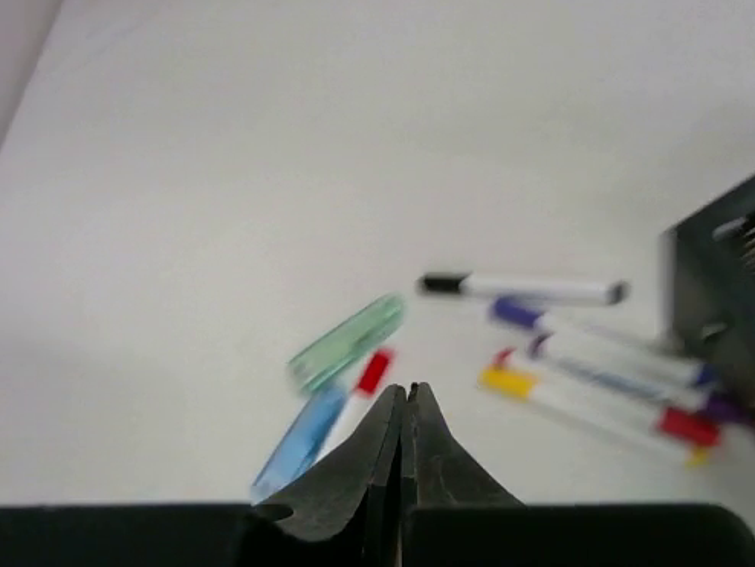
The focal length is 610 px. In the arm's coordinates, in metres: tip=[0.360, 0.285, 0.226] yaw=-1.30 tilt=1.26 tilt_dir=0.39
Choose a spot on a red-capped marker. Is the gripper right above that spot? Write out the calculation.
Red-capped marker: pixel (385, 356)
Going straight down, the gripper lands at: (560, 478)
Error right in the image: about -0.101 m
Error up in the image: about 0.078 m
Image right, in the arm's axes = (cos(yaw), sin(yaw)) = (cos(-1.30), sin(-1.30)) = (0.267, -0.964)
Image up, in the arm's axes = (-sin(yaw), cos(yaw)) = (0.964, 0.267)
Move = error right * image right + error up * image up = -0.101 * (0.267, -0.964) + 0.078 * (0.964, 0.267) = (0.048, 0.118) m
Target = tip + move = (0.360, 0.285) + (0.048, 0.118) = (0.408, 0.403) m
Distance to move = sqrt(0.048^2 + 0.118^2) = 0.127 m
Lined up (within 0.02 m)? 0.127 >= 0.02, so no
